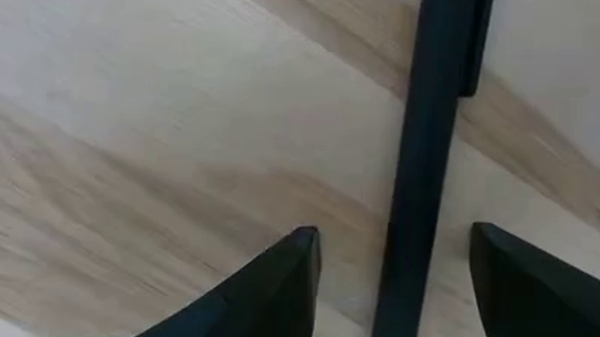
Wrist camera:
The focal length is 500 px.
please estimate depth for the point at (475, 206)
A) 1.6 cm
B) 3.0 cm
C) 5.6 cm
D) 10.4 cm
D
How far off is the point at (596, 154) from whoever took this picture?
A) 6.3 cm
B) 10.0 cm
B
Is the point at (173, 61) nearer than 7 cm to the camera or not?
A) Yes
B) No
B
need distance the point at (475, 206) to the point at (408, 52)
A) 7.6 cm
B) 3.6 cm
B
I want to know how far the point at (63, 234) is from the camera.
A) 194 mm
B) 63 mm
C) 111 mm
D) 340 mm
C
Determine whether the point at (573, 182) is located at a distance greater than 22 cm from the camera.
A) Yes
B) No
B
